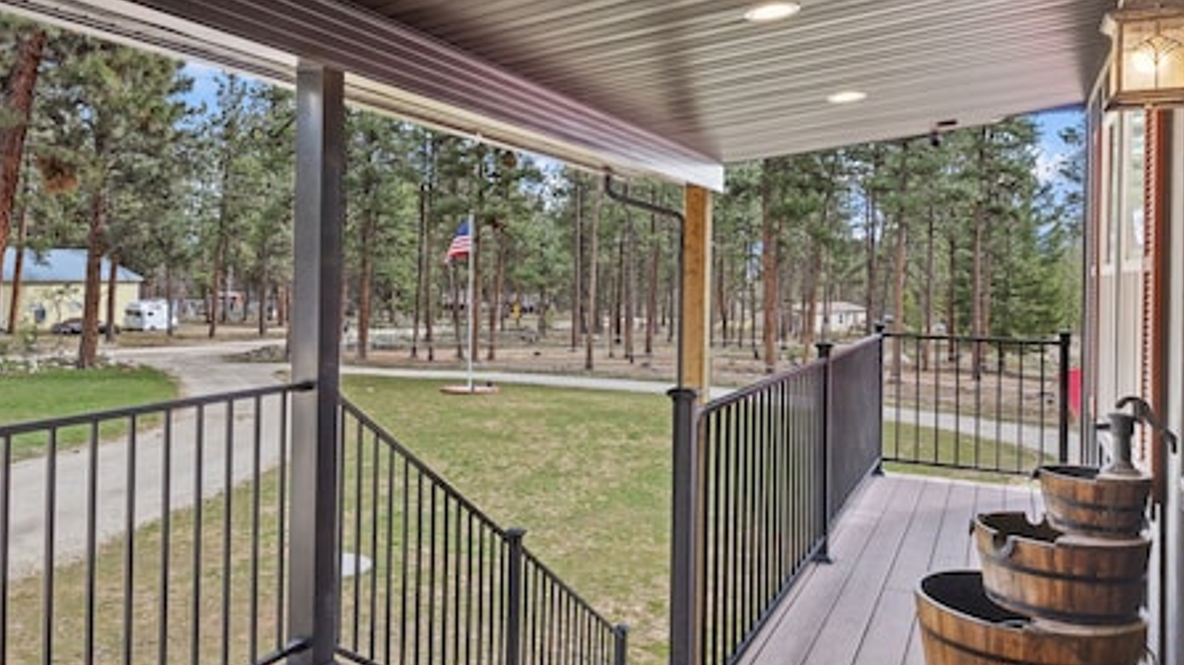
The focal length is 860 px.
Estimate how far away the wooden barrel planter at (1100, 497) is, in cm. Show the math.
Endpoints: (1033, 475), (1151, 491)
Physical span ≈ 32.7 cm
Span in pixels = √((1151 − 1033)² + (491 − 475)²) = 119 px
Depth = focal length × physical span ÷ span in pixels = 860 × 32.7 ÷ 119 = 236.3 cm
